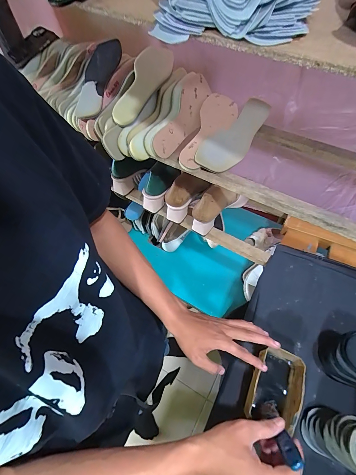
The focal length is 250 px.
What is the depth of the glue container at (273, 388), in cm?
43.6
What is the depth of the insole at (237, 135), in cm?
53.4
